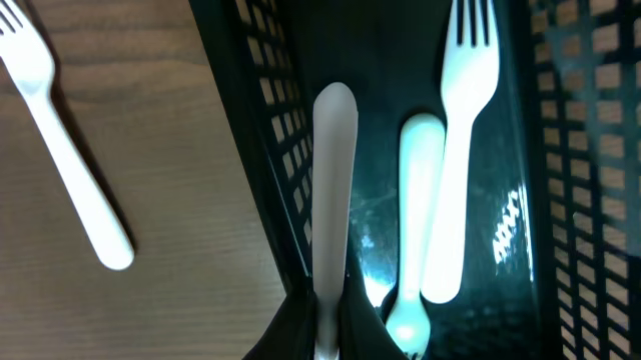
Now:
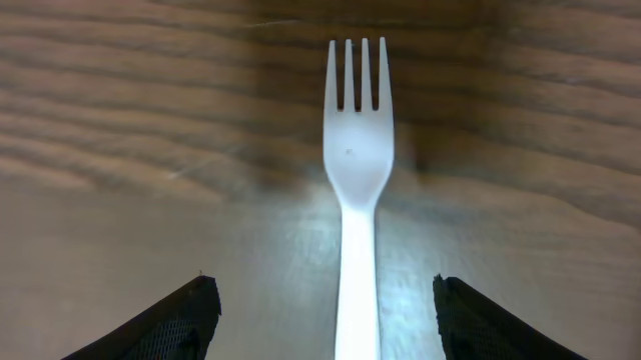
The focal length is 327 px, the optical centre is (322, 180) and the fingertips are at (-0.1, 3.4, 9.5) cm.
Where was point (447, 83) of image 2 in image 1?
out of view
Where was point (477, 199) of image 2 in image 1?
[124, 76]
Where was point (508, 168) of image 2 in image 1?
[132, 48]
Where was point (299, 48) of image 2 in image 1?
out of view
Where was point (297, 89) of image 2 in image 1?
out of view
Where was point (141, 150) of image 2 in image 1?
out of view
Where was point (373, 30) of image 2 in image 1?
out of view
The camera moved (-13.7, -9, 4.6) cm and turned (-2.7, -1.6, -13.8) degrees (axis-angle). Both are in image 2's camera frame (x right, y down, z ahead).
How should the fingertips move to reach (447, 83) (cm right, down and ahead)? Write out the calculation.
In image 1: out of view, so can't triangulate
Depth by eye ≈ 11.0 cm
Right of the camera = (x − centre x) × depth ÷ focal length = (447 − 322) × 11.0 ÷ 327 = 4.2 cm
Down from the camera = (y − centre y) × depth ÷ focal length = (83 − 180) × 11.0 ÷ 327 = -3.3 cm
Offset = (right, down, depth) − fingertips = (4.2, -3.3, 11.0) − (-0.1, 3.4, 9.5) = (4.3, -6.7, 1.5) cm
Between the fingers? no
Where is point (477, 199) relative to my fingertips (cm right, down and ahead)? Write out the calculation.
In image 1: (124, 76)
Lens distortion: small
Corrected for the turn = (124, 76) rotated by (2.7, 1.6, 13.8) degrees = (165, 17)
Disparity in x = 165 − 477 = -312 px
Pixels from centre = 165 − 322 = -157 px
Depth = (focal length × move right − pixels from centre × move ahead) ÷ disparity = (327 × (-13.7) − (-157) × 4.6) ÷ (-312) = (-4479.9 − (-722.2)) ÷ (-312) = -3757.7 ÷ (-312) = 12.0 cm
Right of the camera = (x − centre x) × depth ÷ focal length = (477 − 322) × 12.0 ÷ 327 = 5.7 cm
Down from the camera = (y − centre y) × depth ÷ focal length = (199 − 180) × 12.0 ÷ 327 = 0.7 cm
Offset = (right, down, depth) − fingertips = (5.7, 0.7, 12.0) − (-0.1, 3.4, 9.5) = (5.8, -2.7, 2.5) cm
Between the fingers? no
